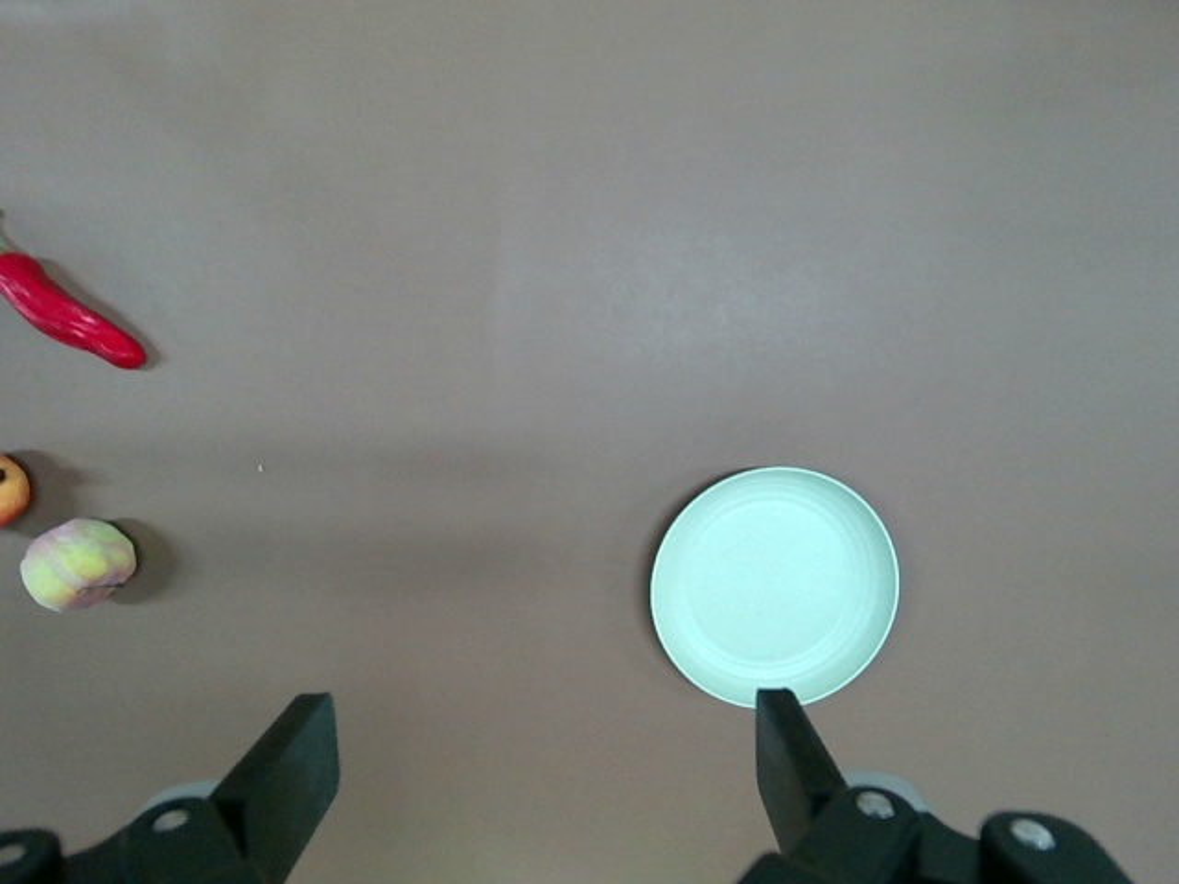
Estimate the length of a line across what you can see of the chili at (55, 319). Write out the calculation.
Real size ≈ 3.5 cm
Edges: (45, 333), (72, 298)
Size in pixels = √((72 - 45)² + (333 - 298)²) = 44 px
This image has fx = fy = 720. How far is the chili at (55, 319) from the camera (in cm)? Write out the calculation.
Depth = focal length × real size / size in pixels = 720 × 3.5 / 44 = 57.3 cm
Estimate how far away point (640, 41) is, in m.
0.605
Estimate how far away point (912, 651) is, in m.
0.667
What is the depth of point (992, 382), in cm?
64.1
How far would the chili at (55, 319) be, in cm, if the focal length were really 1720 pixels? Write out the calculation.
Depth = focal length × real size / size in pixels = 1720 × 3.5 / 44 = 136.8 cm
